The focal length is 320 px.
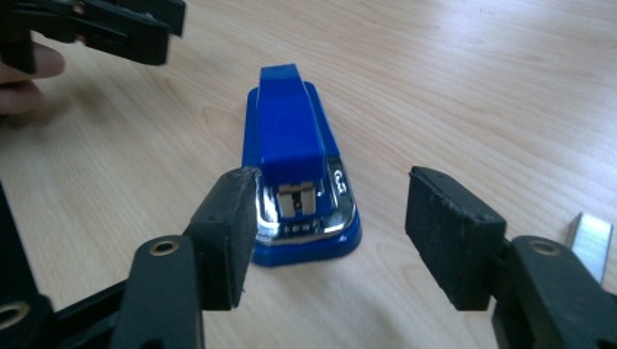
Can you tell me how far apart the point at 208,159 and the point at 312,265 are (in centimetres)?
9.6

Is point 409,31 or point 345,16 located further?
point 345,16

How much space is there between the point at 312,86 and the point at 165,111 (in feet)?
0.360

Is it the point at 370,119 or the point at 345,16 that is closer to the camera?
the point at 370,119

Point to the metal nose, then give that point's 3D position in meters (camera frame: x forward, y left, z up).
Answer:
[341, 182], at (0.158, -0.017, -0.004)

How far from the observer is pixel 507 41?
27.4 centimetres

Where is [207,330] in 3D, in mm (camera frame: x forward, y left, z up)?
(129, 41, -64)

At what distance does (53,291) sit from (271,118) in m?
0.129

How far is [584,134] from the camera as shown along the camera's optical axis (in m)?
0.193

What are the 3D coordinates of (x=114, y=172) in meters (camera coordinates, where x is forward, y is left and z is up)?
(0.193, 0.119, 0.001)

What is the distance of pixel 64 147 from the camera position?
8.33 inches

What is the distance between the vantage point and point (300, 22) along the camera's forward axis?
1.057ft

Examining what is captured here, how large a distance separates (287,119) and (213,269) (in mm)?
69

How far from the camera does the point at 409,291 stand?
13.5cm

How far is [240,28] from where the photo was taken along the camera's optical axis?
0.321 metres

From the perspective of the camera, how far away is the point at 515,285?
0.062 m

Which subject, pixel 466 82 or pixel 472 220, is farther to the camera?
pixel 466 82

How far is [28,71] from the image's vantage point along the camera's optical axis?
19.5cm
